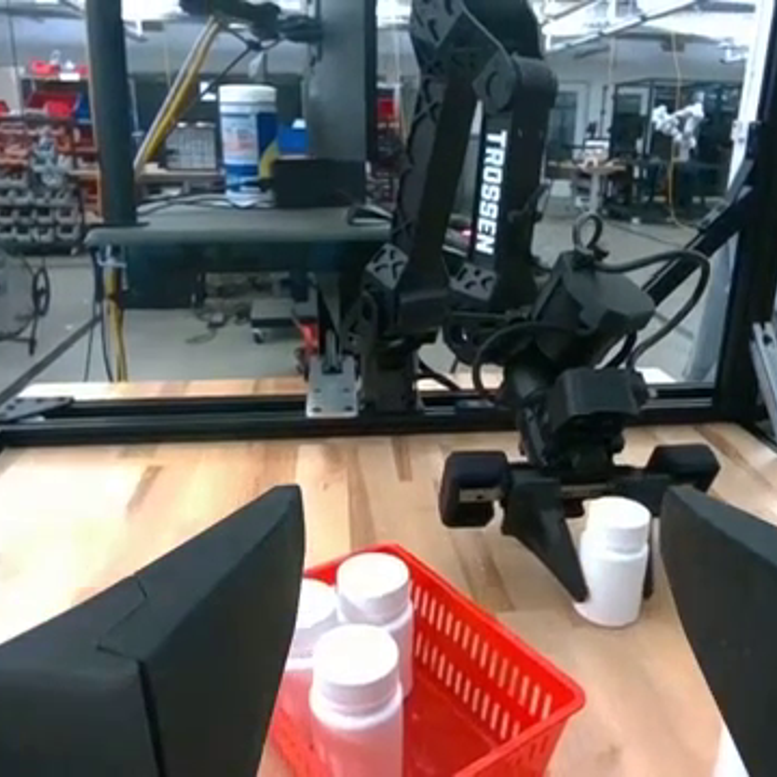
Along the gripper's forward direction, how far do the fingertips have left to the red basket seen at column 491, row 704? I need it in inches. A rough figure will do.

Approximately 7 inches

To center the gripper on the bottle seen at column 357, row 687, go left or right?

Left

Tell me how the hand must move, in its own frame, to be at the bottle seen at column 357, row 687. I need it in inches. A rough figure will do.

1 inch left, then 6 inches down, then 5 inches forward

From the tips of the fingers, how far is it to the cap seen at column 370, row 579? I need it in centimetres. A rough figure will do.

Approximately 25 centimetres

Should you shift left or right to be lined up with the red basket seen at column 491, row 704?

Right

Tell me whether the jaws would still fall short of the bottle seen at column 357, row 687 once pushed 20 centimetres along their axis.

No

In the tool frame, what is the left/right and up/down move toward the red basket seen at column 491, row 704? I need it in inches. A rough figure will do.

1 inch right and 8 inches down

